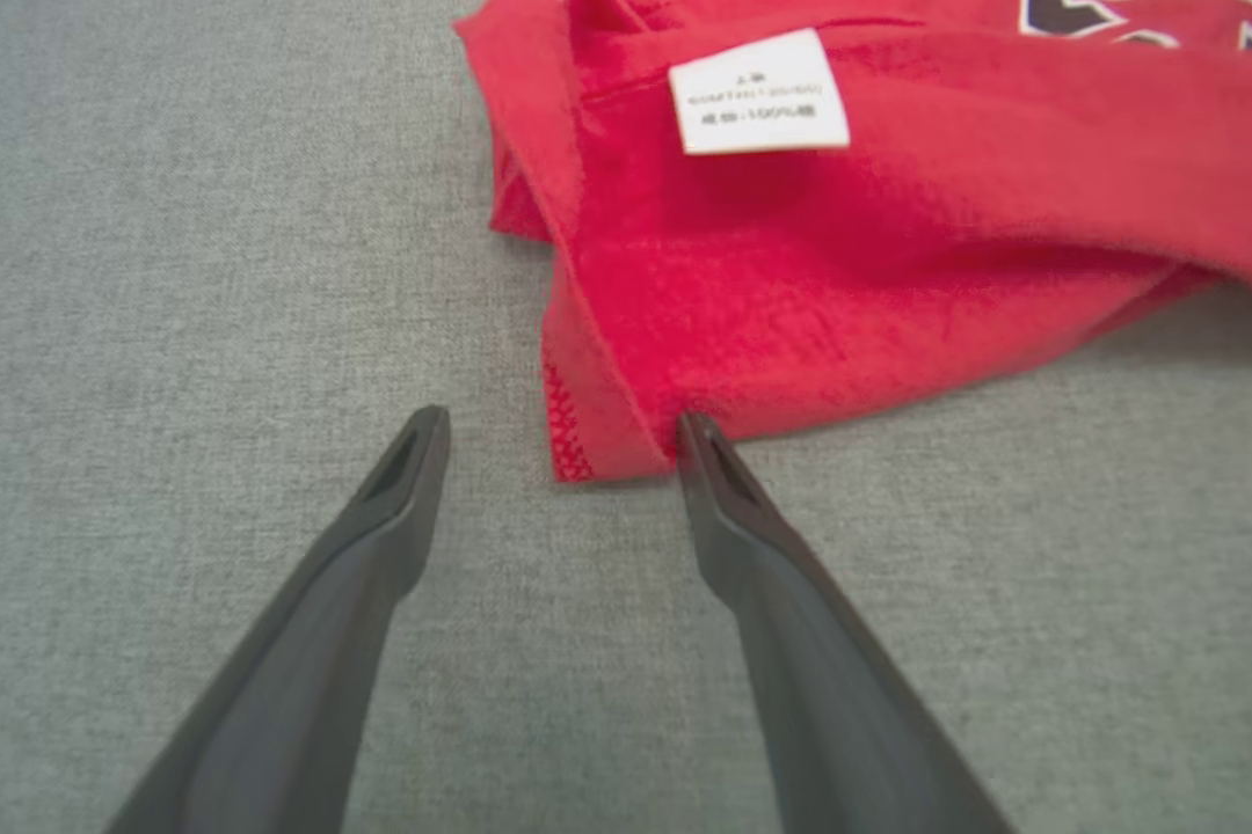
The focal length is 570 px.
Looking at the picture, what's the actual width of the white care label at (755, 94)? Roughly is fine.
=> About 3 cm, judging by the image.
